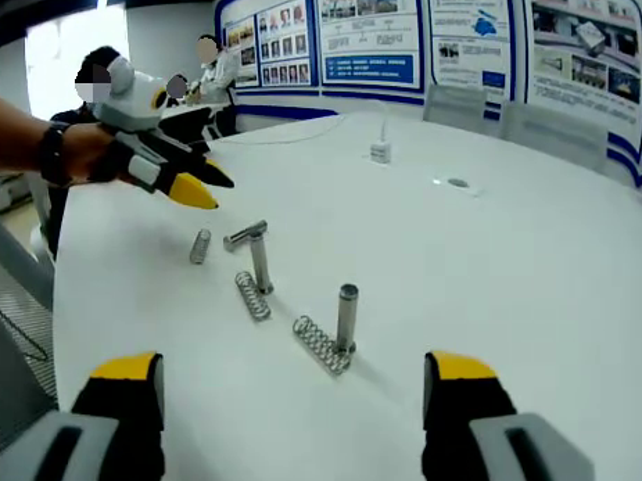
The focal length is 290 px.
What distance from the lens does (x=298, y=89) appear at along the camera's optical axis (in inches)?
114.95

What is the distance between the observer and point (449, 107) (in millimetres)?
1685

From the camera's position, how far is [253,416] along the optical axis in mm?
154

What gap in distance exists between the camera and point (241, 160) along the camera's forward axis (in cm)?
60.8

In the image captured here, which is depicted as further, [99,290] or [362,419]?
[99,290]

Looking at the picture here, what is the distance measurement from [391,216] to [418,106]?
211.0cm

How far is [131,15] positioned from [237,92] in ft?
6.937

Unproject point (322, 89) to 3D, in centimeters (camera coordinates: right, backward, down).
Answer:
(3.8, -269.0, -152.8)

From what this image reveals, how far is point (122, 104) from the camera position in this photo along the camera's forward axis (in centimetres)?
22.2

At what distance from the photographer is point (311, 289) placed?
0.259m

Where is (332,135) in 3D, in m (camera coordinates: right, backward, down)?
(0.035, -0.787, -0.296)

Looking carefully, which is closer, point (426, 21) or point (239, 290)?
point (239, 290)

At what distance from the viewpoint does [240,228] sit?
0.353 m

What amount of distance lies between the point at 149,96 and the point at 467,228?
1.324ft

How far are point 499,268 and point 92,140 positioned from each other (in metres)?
0.452

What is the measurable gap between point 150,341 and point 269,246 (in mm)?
165

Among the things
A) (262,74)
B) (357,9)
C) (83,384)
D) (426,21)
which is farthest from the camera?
(262,74)

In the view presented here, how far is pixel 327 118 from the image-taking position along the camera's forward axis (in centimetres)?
103.8

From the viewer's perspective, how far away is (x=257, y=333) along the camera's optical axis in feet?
0.703

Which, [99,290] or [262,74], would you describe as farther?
[262,74]

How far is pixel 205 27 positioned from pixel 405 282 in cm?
495.5

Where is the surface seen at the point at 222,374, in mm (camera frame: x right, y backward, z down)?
(-66, -180, 95)

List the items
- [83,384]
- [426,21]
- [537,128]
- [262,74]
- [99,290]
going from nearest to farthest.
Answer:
[83,384] → [99,290] → [537,128] → [426,21] → [262,74]
